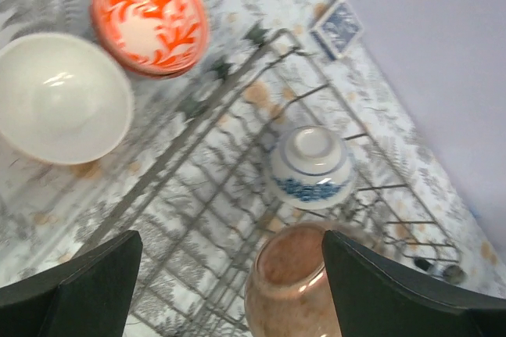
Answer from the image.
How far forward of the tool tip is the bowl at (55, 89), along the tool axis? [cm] ~20.2 centimeters.
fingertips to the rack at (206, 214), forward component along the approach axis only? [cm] ~16.1 centimeters.
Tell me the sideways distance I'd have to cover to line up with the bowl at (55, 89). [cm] Left by 17.6 centimeters.
